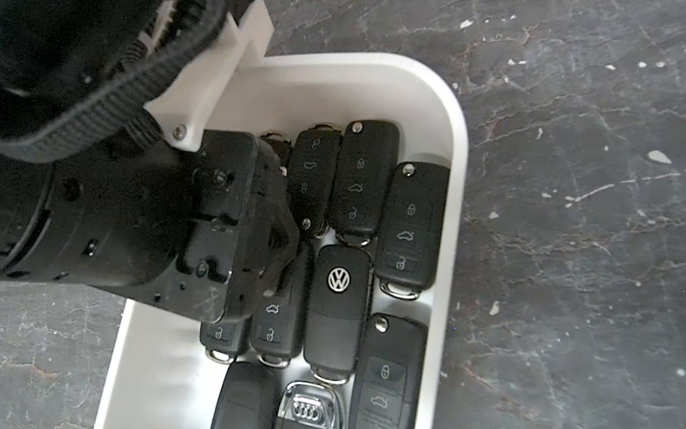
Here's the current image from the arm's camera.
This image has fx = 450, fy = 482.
Question: Measure how far the surface at (584,115) and the surface at (495,355) are from each other. [centimetres] Round it.
Answer: 12 centimeters.

Question: Please tell me the depth of the surface at (289,137) as seen from the camera. [centimetres] Round it.
Answer: 29 centimeters.

Question: How far off is the surface at (116,409) from whoever took this picture (centimetres)? Round it.
Answer: 23 centimeters.

Question: Please determine how far apart the surface at (116,409) and the surface at (474,238) are. [centimetres] Round it.
Answer: 21 centimeters.

Question: How do the surface at (495,355) and the surface at (342,13) compare, which is closer to the camera?
Answer: The surface at (495,355).

Question: Report the depth value at the surface at (617,187). [centimetres] Round it.
Answer: 23 centimeters.

Question: Estimate how far the surface at (289,137) lies from the surface at (342,13) in the physical scene. [centimetres] Round it.
Answer: 9 centimeters.

Question: From the camera, how far is the surface at (584,115) (centimetres)? Round it.
Answer: 25 centimeters.

